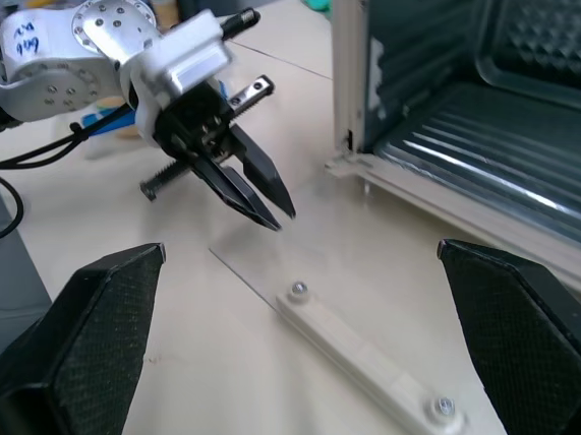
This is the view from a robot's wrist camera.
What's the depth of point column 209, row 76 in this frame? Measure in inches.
Somewhere near 9.3 inches.

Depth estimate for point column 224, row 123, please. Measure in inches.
10.8 inches or so.

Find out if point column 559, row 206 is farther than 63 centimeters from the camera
no

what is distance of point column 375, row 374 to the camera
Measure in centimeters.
Around 21.8 centimeters.

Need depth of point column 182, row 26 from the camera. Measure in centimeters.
I'd estimate 23.3 centimeters.

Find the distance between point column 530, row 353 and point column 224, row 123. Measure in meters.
Somewhere around 0.240 meters.

